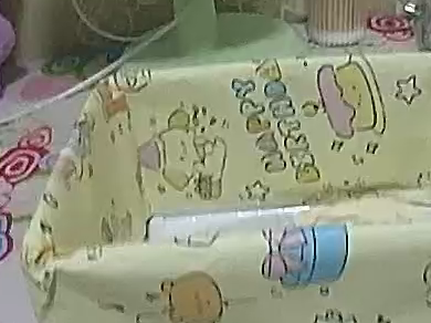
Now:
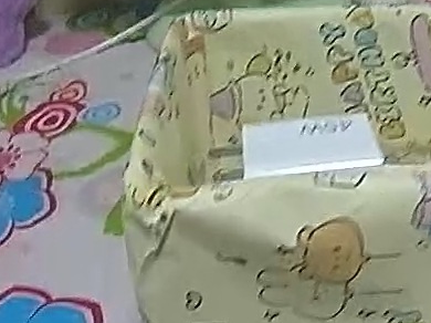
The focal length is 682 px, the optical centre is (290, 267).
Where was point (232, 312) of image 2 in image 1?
out of view
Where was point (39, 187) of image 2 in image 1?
out of view
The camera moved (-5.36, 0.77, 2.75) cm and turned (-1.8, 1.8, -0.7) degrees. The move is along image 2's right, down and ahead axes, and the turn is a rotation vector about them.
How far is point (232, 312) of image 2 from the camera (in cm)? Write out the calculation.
In image 1: out of view, so can't triangulate
Depth by eye ≈ 22.5 cm
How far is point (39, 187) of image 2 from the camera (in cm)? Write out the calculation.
In image 1: out of view, so can't triangulate
Depth by eye ≈ 38.3 cm
